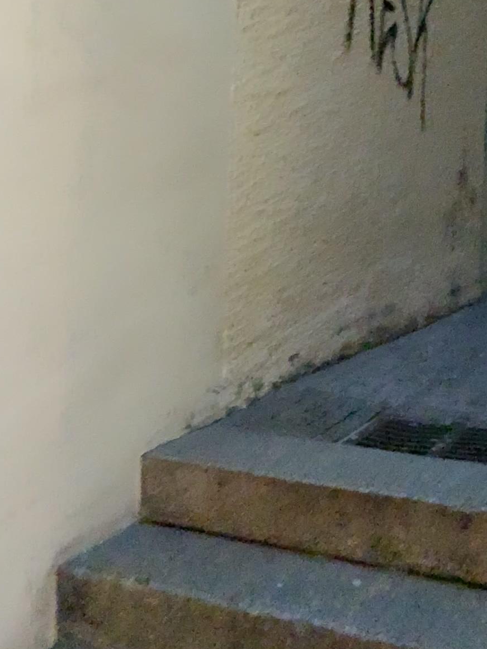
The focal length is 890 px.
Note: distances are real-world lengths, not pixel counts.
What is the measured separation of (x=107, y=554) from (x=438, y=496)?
79 cm

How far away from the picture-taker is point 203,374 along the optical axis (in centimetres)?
271

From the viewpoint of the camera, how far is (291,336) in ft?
10.6

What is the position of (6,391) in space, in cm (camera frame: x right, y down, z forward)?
(-51, 14, 194)

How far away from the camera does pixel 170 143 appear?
7.96ft

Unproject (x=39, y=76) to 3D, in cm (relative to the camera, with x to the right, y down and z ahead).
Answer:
(-45, -55, 193)

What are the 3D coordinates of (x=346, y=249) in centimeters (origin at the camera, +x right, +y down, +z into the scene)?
(41, -31, 359)

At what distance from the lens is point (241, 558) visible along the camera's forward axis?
2173 millimetres

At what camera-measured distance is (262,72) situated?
286 centimetres

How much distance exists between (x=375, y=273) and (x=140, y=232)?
1.79 metres

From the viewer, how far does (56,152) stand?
2.01 metres

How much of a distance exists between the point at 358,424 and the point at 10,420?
1.21m

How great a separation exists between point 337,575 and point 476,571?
0.30 metres

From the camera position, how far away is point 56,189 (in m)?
2.03

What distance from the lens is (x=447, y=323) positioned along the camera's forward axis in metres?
4.72

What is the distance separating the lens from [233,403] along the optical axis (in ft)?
9.42
